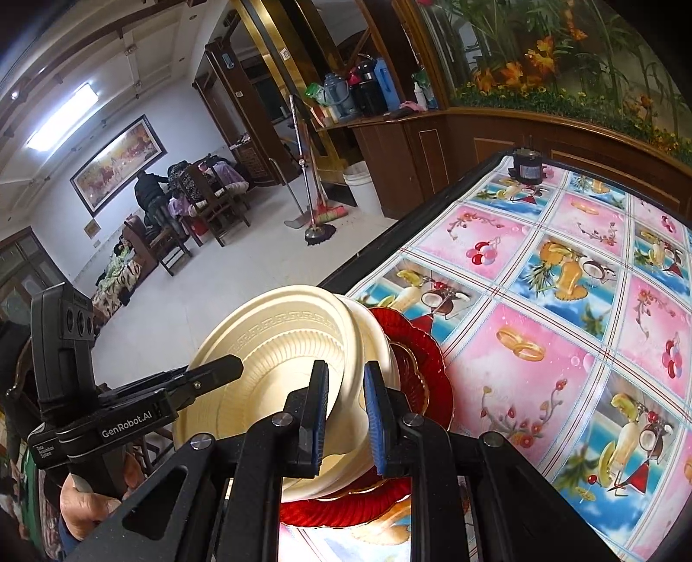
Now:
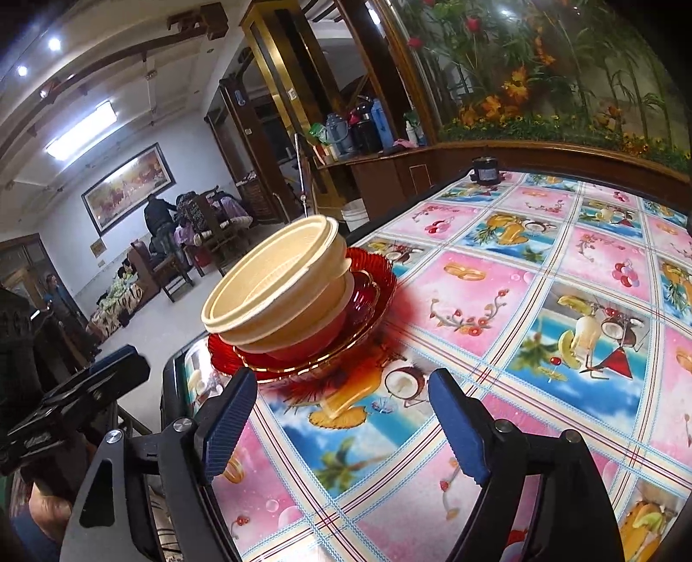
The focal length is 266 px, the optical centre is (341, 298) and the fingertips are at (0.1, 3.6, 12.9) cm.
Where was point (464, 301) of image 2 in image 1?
[519, 393]
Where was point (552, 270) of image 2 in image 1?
[611, 351]
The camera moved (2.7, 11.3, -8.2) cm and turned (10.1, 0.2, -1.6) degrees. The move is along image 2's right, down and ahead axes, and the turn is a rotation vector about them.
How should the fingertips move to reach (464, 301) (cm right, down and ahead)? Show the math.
Match in image 1: (519, 393)
Lens distortion: too large to triangulate
Estimated depth ≈ 24.3 cm
Right of the camera ≈ 12.1 cm
Down from the camera ≈ 0.2 cm
Offset = (right, down, depth) - fingertips = (12.1, 0.2, 24.3) - (0.1, 3.6, 12.9) = (12.0, -3.4, 11.4) cm
If I closed now, would that point be between the fingertips? no
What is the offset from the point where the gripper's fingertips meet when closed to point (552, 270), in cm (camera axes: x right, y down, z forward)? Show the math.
Match in image 1: (611, 351)
Lens distortion: too large to triangulate
Estimated depth ≈ 22.1 cm
Right of the camera ≈ 22.9 cm
Down from the camera ≈ -3.1 cm
Offset = (right, down, depth) - fingertips = (22.9, -3.1, 22.1) - (0.1, 3.6, 12.9) = (22.8, -6.7, 9.2) cm
If I closed now, would that point be between the fingertips? no
